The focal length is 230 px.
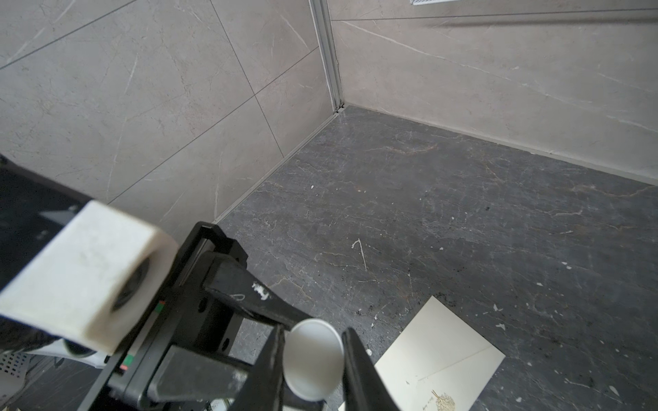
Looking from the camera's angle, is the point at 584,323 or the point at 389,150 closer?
the point at 584,323

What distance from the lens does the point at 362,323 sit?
15.48 inches

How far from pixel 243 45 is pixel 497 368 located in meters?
0.779

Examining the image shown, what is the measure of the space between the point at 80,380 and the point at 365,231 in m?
0.664

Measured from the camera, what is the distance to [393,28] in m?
0.565

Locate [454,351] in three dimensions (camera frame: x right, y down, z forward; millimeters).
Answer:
(205, 198, 335)

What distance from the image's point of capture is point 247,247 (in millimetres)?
565

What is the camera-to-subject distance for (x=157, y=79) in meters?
0.502

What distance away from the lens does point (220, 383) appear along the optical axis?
10.9 centimetres

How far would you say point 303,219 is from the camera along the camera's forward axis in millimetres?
566

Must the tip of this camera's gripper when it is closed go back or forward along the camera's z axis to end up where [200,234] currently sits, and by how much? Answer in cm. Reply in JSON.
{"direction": "forward", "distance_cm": 5.7}

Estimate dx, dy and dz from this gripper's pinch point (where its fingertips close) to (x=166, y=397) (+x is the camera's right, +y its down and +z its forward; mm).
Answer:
(-65, 29, 8)

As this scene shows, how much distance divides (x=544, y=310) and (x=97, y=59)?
0.849m

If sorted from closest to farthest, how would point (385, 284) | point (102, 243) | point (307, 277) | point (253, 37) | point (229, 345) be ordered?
point (102, 243) → point (229, 345) → point (385, 284) → point (307, 277) → point (253, 37)

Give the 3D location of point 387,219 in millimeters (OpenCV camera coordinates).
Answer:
(158, 27, 497)

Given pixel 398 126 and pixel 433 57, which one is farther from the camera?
pixel 398 126

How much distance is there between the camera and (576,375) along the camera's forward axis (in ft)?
0.948

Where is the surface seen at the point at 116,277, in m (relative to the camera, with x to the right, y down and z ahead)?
(-0.052, 0.017, 0.060)

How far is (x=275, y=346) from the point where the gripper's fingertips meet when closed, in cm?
2.0

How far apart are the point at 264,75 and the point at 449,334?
70.0 cm

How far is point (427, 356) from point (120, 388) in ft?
1.223

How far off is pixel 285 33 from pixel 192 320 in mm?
726

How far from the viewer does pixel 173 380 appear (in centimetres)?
10.7

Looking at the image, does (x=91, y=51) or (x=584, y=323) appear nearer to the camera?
(x=584, y=323)

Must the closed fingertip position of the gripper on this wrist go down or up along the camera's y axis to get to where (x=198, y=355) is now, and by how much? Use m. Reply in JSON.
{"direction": "down", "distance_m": 0.019}

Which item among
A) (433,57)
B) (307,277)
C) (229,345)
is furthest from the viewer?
(433,57)

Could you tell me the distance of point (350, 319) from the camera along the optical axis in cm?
40.2
